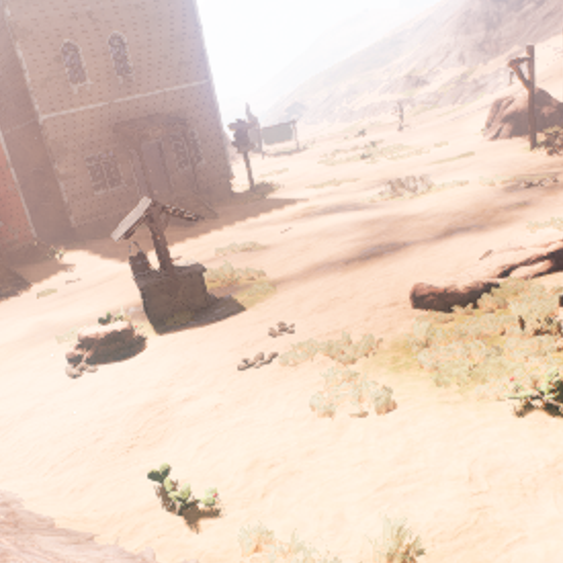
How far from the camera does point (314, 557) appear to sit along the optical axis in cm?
522

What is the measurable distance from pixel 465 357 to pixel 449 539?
363 cm

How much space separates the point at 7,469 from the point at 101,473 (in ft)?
5.07

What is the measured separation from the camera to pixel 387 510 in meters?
5.74

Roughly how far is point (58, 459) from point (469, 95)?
52.3m

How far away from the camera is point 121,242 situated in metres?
24.8

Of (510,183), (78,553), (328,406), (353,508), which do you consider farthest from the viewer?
(510,183)

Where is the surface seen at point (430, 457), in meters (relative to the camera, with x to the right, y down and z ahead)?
(1.49, 1.79, 6.49)

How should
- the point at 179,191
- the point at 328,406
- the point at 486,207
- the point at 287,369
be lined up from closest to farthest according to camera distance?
the point at 328,406 < the point at 287,369 < the point at 486,207 < the point at 179,191

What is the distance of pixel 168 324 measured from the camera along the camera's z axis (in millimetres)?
13241

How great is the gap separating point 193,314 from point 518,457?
8555 mm

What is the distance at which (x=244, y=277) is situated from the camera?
16.0 meters

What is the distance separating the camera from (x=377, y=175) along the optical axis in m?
29.2

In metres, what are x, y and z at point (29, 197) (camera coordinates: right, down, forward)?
(-11.41, -3.55, 30.02)

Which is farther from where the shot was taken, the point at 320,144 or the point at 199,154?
the point at 320,144

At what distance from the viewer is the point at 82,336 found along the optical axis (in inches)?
466

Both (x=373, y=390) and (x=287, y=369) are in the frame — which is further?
(x=287, y=369)

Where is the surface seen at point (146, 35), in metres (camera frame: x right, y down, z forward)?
(-5.59, -9.49, 28.65)

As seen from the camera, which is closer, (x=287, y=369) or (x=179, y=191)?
(x=287, y=369)

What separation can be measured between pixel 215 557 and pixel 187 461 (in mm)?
2051

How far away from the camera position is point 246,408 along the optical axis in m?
8.50

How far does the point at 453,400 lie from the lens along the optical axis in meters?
7.64

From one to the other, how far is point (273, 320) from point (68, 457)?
16.7 ft
